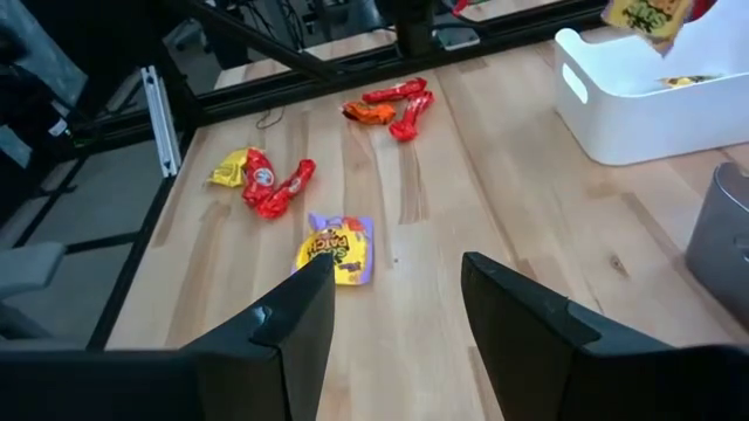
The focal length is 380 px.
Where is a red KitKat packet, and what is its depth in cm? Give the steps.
Location: (274, 206)
Edges: (263, 217), (314, 163)
Size in pixels = √((314 − 263)² + (217 − 163)²) = 74 px
Actual size ≈ 8.5 cm
Distance from the camera = focal length × actual size / size in pixels = 380 × 8.5 / 74 = 43.6 cm
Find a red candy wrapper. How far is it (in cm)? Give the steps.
Location: (414, 85)
Edges: (367, 101), (426, 83)
Size in pixels = √((426 − 367)² + (101 − 83)²) = 62 px
Actual size ≈ 8.2 cm
Distance from the camera = focal length × actual size / size in pixels = 380 × 8.2 / 62 = 50.3 cm
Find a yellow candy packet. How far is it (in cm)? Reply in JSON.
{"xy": [227, 176], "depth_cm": 46.5}
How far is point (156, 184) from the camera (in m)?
0.55
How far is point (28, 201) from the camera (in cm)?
221.5
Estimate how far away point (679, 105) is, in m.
0.30
